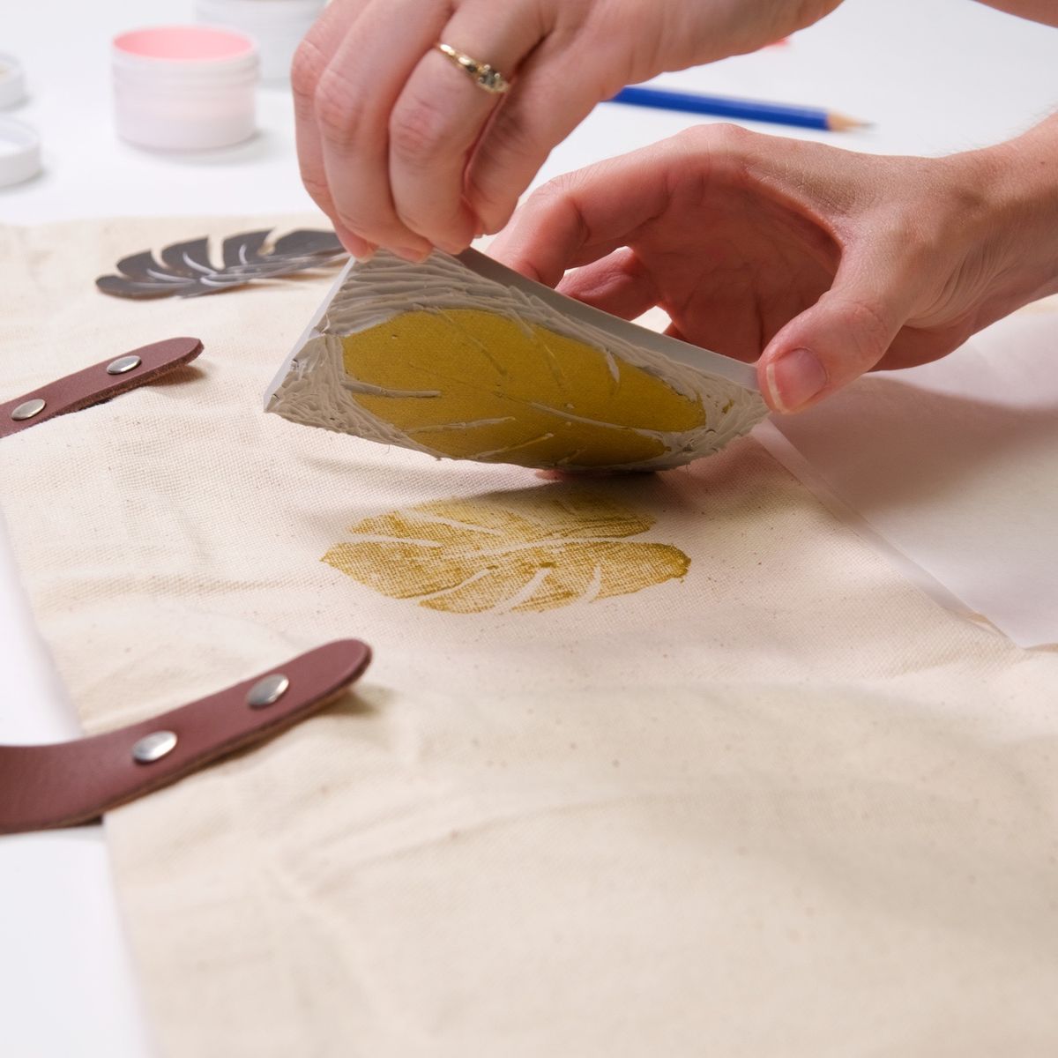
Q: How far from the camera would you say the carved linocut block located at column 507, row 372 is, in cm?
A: Around 47.4 cm.
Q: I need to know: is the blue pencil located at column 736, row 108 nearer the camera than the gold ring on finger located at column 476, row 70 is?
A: No.
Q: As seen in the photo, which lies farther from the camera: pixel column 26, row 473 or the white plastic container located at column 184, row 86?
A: The white plastic container located at column 184, row 86.
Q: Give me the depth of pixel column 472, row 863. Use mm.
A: Around 383 mm.
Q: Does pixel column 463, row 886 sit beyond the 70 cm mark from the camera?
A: No.
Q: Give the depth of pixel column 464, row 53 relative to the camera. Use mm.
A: Around 408 mm.
